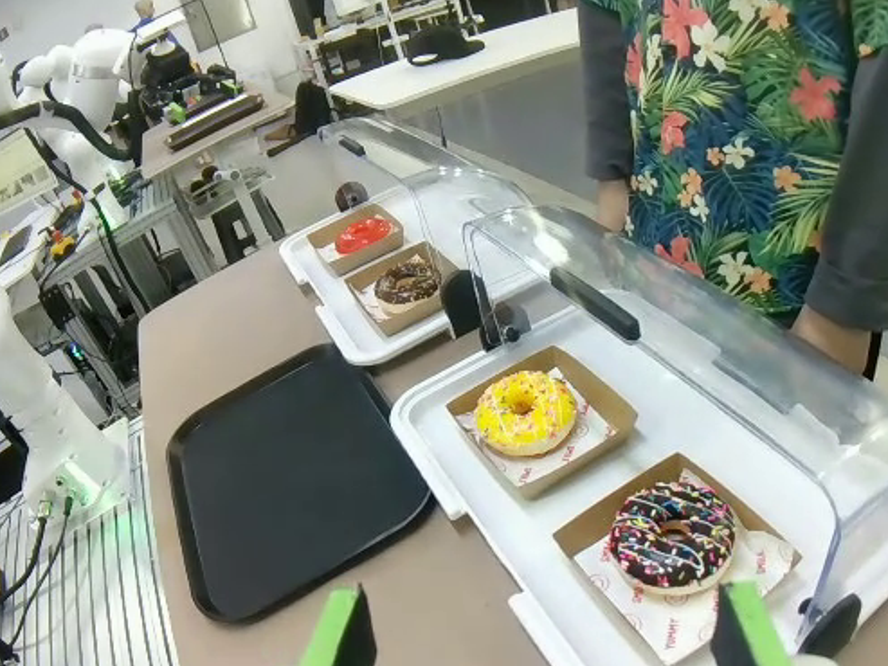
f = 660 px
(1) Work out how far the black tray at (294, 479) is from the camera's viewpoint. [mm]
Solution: 638 mm
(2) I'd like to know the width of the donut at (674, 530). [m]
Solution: 0.086 m
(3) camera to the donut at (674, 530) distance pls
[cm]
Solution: 43.6 cm
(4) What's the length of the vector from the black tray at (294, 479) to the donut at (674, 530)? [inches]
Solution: 15.2 in
